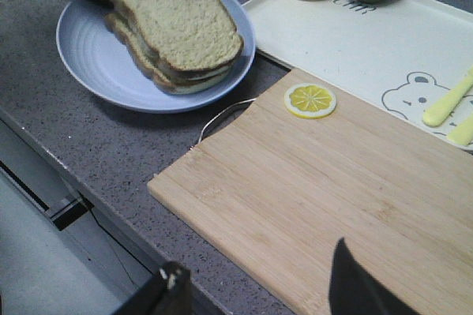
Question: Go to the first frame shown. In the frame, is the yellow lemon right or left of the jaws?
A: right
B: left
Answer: A

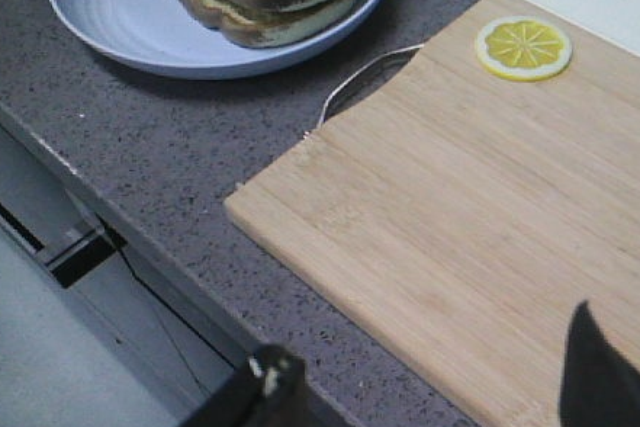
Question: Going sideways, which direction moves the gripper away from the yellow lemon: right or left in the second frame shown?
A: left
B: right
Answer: A

